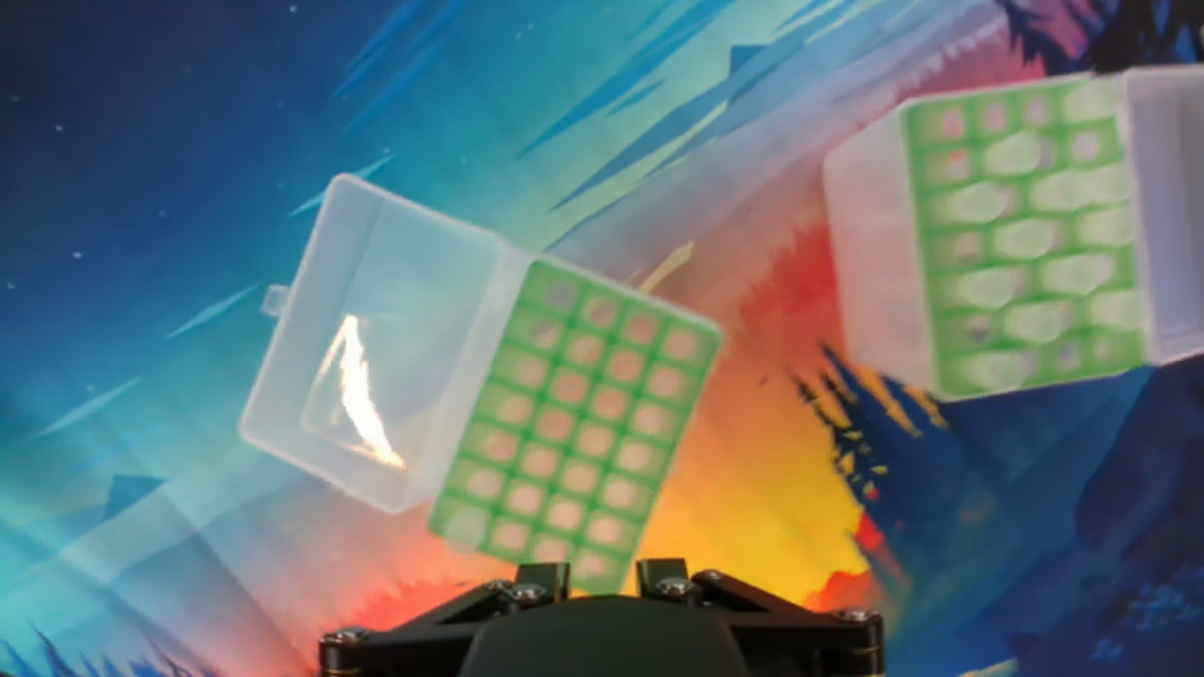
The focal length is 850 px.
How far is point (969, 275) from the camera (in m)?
0.346
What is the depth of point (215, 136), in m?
0.463
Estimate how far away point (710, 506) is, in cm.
49.1
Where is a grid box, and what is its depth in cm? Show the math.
Pixel: (1013, 190)
Edge pixels: (1008, 86), (1048, 385)
Size in the image = sqrt((1048 - 1008)^2 + (385 - 86)^2) = 302 px
Actual size: about 12.3 cm
Depth = focal length * actual size / size in the image = 850 * 12.3 / 302 = 34.6 cm
